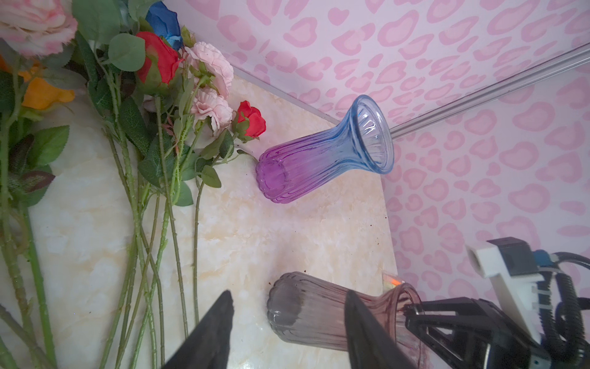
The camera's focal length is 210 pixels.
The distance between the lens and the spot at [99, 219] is 238 millimeters.
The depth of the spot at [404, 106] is 652 millimeters.
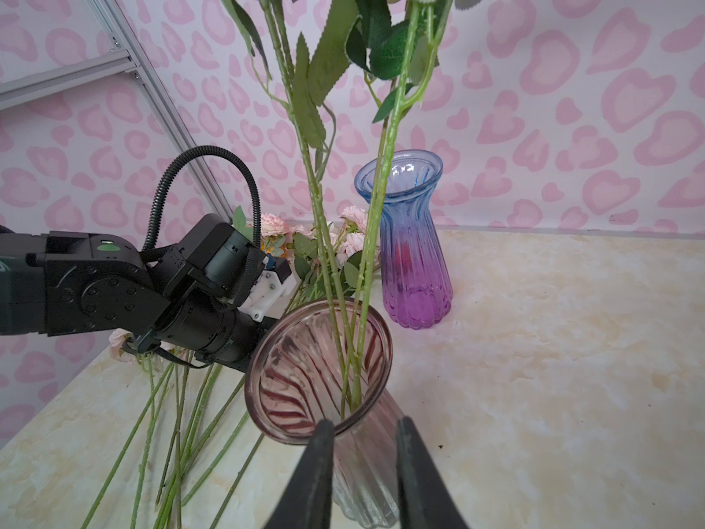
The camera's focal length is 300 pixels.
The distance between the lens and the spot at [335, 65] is 179 millimeters.
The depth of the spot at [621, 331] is 357 millimeters.
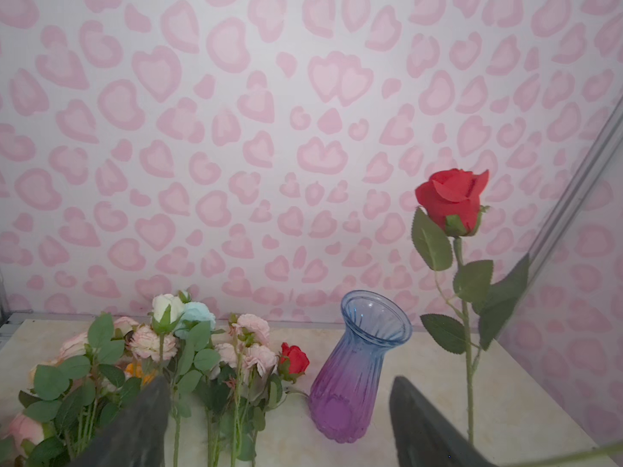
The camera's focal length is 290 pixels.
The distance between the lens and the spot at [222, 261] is 596 millimeters.
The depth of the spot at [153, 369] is 436 millimeters.
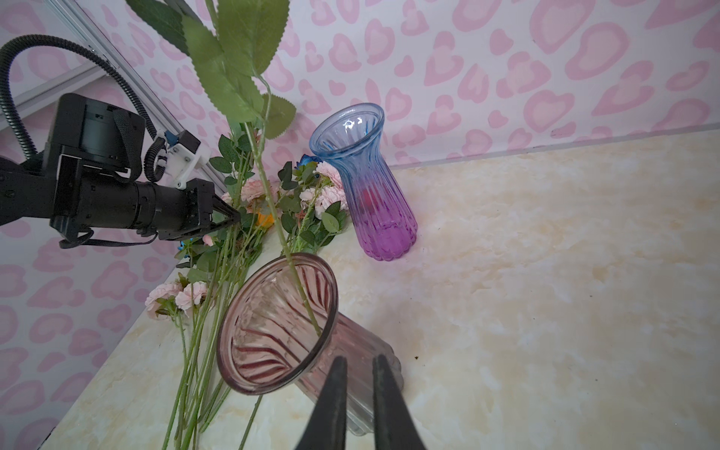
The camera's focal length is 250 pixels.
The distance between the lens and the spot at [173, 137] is 360 millimeters.
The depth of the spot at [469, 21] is 393 millimeters.
